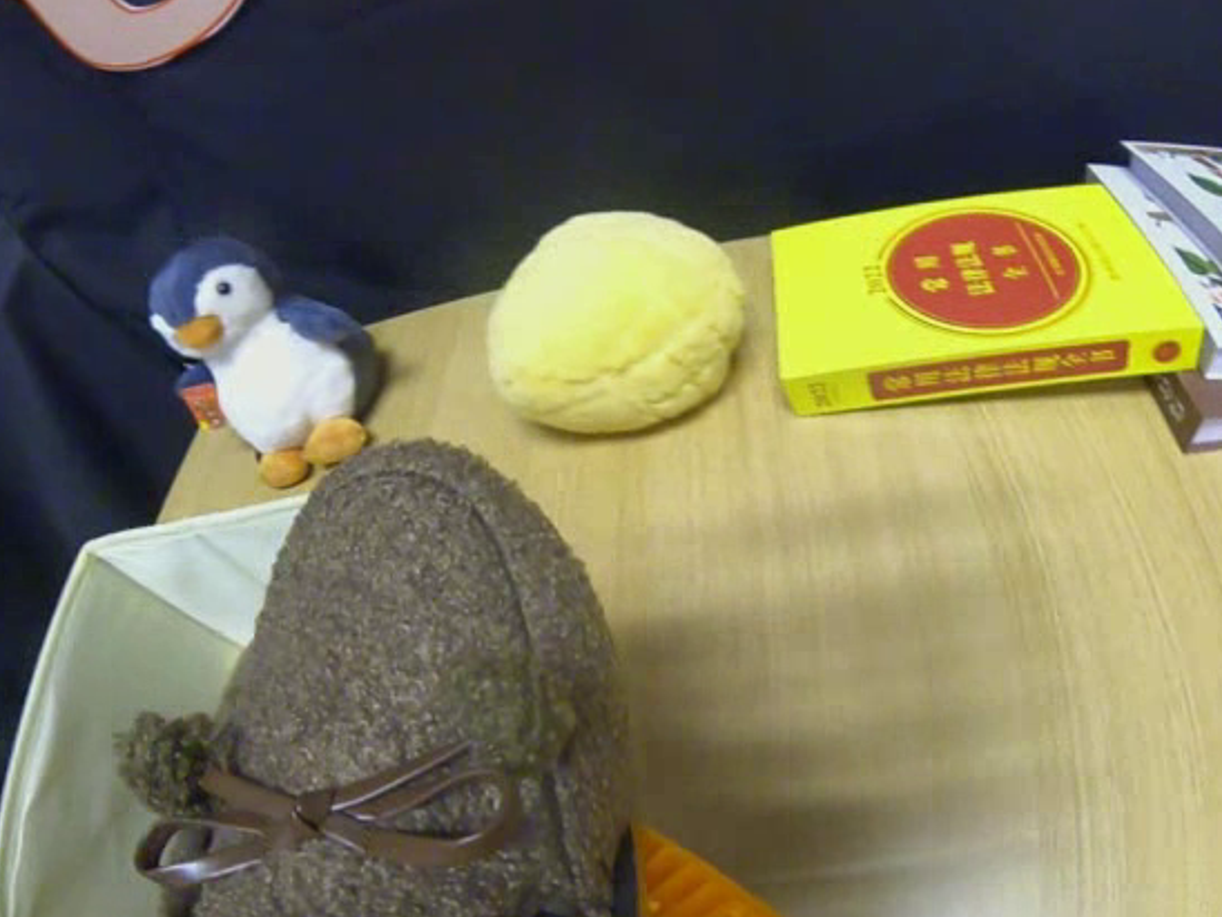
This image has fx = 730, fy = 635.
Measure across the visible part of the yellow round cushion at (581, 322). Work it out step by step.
Real size ≈ 15.7 cm
Edge pixels: (489, 322), (741, 322)
Size in pixels = 741 - 489 = 252 px
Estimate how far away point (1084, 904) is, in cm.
24.3
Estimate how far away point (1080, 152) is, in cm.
43.7
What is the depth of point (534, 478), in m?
0.506
